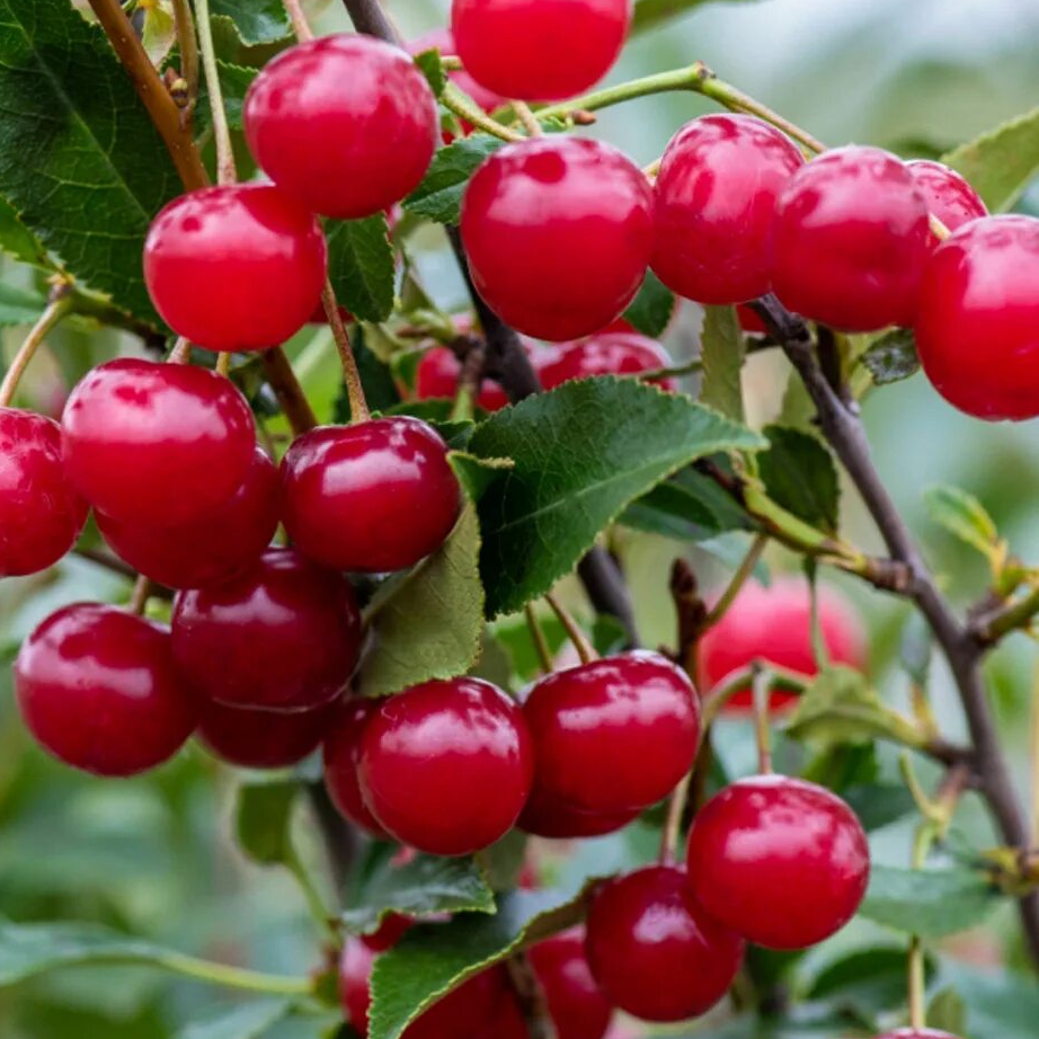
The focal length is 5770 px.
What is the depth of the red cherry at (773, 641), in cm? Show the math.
Opposite edges: (698, 646), (865, 646)
Actual span ≈ 2.7 cm
Span in pixels = 865 − 698 = 167 px
Depth = focal length × actual span ÷ span in pixels = 5770 × 2.7 ÷ 167 = 93.3 cm
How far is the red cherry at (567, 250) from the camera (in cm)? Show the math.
Opposite edges: (558, 134), (558, 342)
Actual span ≈ 2.0 cm
Span in pixels = 342 − 134 = 208 px
Depth = focal length × actual span ÷ span in pixels = 5770 × 2.0 ÷ 208 = 55.5 cm
